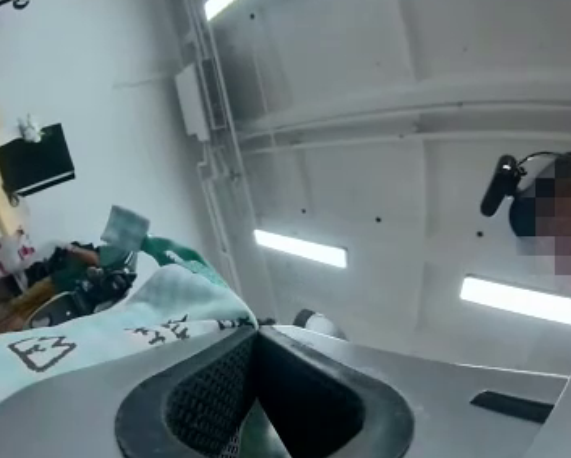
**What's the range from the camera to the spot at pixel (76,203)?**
2.37 meters

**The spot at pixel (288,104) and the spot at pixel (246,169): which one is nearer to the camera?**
the spot at pixel (288,104)

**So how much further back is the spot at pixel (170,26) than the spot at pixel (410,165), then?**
0.43 meters

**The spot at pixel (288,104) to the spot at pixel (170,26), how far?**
2.34 meters

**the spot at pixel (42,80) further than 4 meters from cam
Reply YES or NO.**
NO

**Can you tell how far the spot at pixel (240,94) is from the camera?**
3.15 meters

